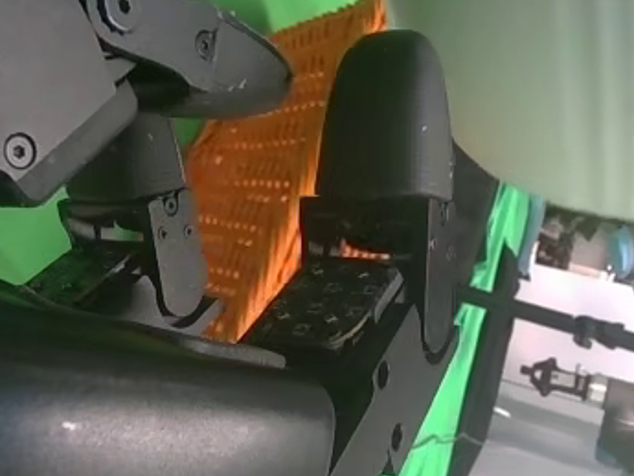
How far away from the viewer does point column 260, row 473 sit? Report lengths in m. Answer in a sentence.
The distance from the camera to point column 260, row 473 is 0.071 meters.

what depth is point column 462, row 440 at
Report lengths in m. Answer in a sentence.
Point column 462, row 440 has a depth from the camera of 1.240 meters.

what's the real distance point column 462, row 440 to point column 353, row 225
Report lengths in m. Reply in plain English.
Straight-line distance, point column 462, row 440 to point column 353, row 225: 1.190 meters.

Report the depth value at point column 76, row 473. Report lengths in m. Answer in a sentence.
From the look of it, point column 76, row 473 is 0.056 meters from the camera.

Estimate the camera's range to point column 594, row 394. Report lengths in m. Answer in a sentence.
The distance between the lens and point column 594, row 394 is 1.512 meters.

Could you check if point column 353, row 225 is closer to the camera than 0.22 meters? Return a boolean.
true

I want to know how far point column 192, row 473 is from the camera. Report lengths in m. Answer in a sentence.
From the lens, point column 192, row 473 is about 0.065 meters away.

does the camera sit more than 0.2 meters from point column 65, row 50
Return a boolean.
false

